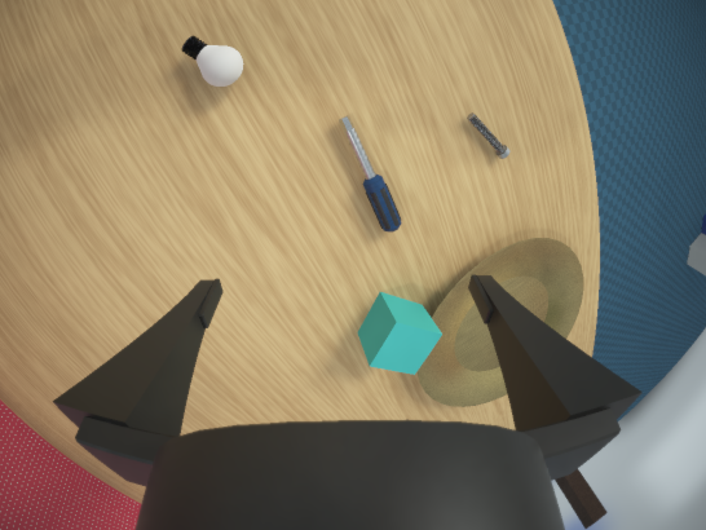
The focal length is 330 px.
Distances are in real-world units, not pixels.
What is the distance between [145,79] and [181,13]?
0.055m

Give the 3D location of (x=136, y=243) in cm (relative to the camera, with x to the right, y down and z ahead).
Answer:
(-17.8, -1.8, 22.9)

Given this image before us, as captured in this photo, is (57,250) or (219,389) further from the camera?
(219,389)

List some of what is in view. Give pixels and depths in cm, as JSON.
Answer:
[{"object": "cube", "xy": [397, 334], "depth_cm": 25.9}, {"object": "bulb", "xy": [215, 61], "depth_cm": 16.4}, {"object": "bolt", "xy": [489, 136], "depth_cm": 24.2}, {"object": "plate", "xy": [464, 334], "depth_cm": 34.0}, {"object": "screwdriver", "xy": [373, 182], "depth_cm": 23.4}]

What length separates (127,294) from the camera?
0.245 m

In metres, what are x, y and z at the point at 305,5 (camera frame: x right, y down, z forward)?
(-0.032, -0.185, 0.181)

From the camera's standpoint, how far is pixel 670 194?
1433 mm

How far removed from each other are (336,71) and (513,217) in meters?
0.210

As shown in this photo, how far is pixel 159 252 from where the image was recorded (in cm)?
23.7

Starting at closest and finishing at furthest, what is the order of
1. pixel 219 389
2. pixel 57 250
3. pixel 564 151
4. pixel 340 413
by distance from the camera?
pixel 57 250 → pixel 564 151 → pixel 219 389 → pixel 340 413

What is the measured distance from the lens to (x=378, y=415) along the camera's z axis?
379mm

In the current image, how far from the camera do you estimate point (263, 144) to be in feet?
0.724

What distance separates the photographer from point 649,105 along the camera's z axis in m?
1.119

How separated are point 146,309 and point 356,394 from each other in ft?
0.786

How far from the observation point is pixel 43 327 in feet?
0.771

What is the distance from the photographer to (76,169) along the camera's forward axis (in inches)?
7.46

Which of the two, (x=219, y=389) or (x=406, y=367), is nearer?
(x=406, y=367)

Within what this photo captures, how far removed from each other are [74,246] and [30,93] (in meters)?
0.144
